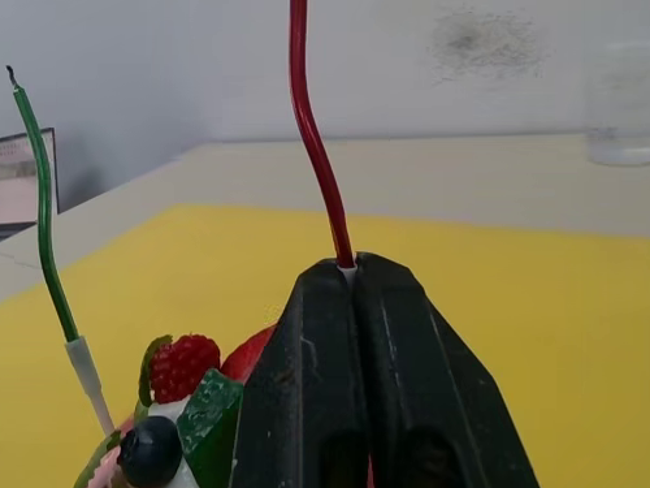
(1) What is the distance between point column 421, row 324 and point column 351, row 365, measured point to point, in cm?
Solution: 1.3 cm
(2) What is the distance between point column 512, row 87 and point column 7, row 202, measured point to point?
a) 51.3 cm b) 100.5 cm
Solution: b) 100.5 cm
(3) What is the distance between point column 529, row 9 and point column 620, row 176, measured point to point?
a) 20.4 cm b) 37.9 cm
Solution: a) 20.4 cm
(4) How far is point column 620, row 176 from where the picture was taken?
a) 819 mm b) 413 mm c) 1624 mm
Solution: b) 413 mm
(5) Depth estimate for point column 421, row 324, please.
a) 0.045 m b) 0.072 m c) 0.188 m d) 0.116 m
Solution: b) 0.072 m
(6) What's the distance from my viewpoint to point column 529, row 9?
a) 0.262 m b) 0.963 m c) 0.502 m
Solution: c) 0.502 m
